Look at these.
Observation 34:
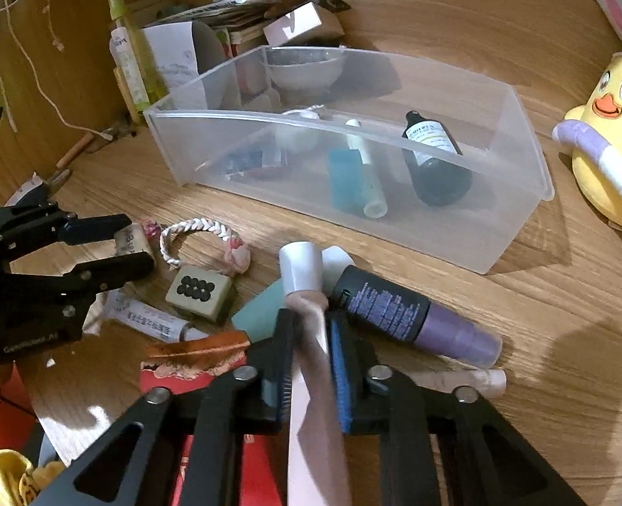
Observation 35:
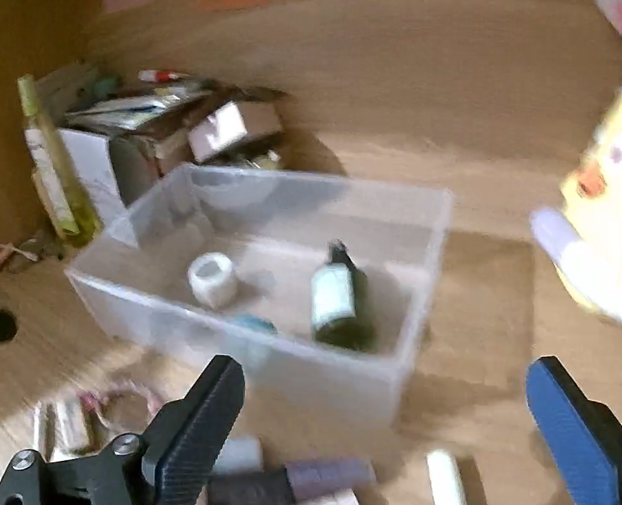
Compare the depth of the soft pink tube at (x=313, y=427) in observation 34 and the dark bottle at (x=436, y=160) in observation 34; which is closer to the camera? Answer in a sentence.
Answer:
It's the soft pink tube.
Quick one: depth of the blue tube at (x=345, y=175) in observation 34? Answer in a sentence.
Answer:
It's about 142mm away.
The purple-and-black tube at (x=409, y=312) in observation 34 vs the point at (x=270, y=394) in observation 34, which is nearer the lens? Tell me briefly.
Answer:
The point at (x=270, y=394) in observation 34, it seems.
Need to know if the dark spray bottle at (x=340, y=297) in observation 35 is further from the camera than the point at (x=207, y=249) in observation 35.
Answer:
no
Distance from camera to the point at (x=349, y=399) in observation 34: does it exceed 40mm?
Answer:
yes
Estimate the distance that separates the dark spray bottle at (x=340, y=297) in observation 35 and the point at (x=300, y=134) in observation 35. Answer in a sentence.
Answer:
I get 237mm.
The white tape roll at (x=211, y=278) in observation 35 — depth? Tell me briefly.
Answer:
Close to 330mm.
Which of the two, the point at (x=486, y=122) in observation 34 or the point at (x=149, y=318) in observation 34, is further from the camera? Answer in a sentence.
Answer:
The point at (x=486, y=122) in observation 34 is the farther one.
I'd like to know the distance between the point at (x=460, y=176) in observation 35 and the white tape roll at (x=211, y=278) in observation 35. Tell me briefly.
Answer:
Roughly 255mm.
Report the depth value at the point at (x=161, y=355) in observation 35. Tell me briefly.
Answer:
Around 297mm.
